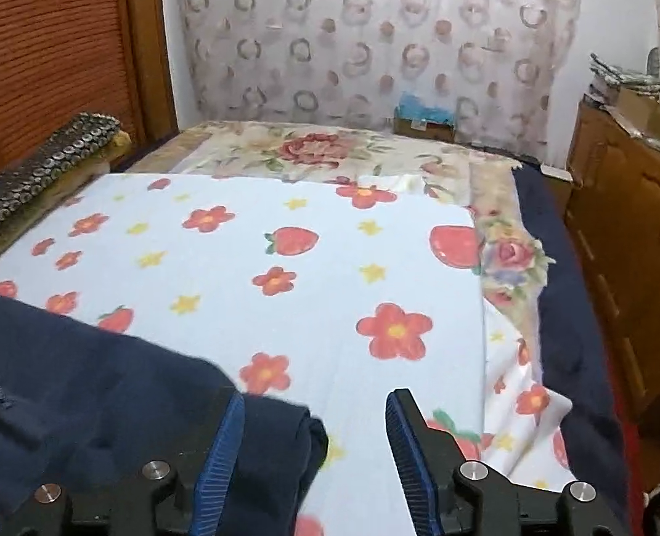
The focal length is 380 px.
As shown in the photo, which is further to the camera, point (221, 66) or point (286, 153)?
point (221, 66)

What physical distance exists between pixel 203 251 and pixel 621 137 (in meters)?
1.701

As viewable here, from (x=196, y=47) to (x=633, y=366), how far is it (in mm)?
2661

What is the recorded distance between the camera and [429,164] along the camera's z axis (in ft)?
3.777

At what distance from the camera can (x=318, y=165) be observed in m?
1.113

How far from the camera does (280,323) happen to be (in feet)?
0.779

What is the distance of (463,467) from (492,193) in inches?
41.13

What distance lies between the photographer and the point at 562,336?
551 millimetres

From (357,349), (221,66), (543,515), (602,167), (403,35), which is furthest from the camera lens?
(221,66)

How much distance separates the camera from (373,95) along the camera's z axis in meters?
1.946

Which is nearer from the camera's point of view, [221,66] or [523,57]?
[523,57]

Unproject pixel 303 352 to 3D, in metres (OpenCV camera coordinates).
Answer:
(-0.015, 0.049, 0.221)

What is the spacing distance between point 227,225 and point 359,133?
1175 millimetres

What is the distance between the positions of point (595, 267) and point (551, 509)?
176.3cm

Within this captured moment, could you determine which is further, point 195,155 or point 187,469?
point 195,155

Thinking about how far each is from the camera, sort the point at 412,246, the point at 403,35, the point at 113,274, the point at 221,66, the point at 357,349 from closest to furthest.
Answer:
the point at 357,349
the point at 113,274
the point at 412,246
the point at 403,35
the point at 221,66

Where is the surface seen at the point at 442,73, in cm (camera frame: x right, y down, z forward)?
(58.7, -102.4, 177.7)

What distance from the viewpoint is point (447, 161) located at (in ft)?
3.885

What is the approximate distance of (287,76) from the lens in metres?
1.984

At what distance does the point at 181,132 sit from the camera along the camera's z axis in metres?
1.330

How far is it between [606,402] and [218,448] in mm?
573

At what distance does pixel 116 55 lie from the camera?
1084mm

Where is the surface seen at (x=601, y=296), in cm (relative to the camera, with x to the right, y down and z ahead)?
(113.6, 9.0, 132.9)
